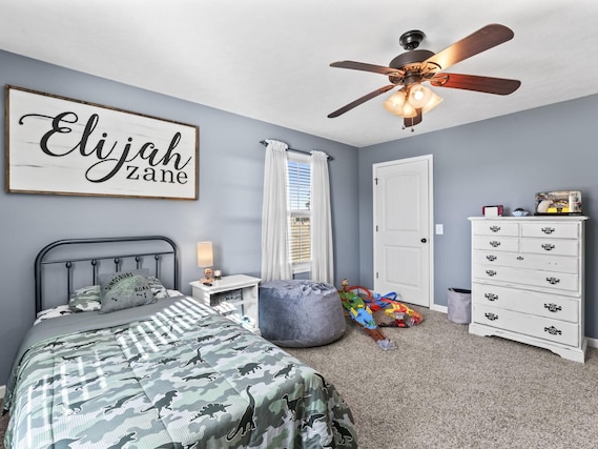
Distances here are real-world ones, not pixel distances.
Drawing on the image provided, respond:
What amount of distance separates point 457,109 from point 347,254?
8.54 ft

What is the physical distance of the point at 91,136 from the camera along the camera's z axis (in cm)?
257

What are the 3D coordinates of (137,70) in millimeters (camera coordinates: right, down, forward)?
(-1348, -1281, 2532)

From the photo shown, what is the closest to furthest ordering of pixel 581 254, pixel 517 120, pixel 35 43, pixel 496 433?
pixel 496 433 < pixel 35 43 < pixel 581 254 < pixel 517 120

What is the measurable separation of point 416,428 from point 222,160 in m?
3.02

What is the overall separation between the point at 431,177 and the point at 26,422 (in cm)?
444

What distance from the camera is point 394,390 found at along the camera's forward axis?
2299mm

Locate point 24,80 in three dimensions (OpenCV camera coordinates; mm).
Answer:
(-2082, -1094, 2325)

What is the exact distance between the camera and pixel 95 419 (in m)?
1.09

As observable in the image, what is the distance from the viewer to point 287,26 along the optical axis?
1.93m

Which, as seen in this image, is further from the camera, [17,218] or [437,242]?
[437,242]

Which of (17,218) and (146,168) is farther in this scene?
(146,168)

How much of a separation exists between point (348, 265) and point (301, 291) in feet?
6.49

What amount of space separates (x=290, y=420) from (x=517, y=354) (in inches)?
104

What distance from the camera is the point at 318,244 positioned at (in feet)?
14.2

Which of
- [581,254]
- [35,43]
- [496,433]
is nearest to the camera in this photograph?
[496,433]

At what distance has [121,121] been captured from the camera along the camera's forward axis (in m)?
2.72

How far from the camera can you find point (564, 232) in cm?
275

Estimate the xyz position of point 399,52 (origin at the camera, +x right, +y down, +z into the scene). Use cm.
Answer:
(75, -127, 220)

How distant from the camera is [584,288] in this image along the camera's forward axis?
300 cm

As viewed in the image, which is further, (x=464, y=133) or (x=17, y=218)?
(x=464, y=133)

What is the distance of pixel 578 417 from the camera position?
1944 mm

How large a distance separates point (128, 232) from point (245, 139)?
65.4 inches
